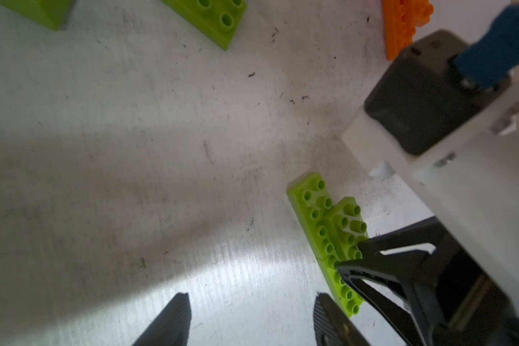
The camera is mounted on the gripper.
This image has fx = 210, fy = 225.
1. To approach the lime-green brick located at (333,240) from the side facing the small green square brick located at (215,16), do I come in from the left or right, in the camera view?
left
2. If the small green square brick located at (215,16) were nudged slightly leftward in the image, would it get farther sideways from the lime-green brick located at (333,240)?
yes
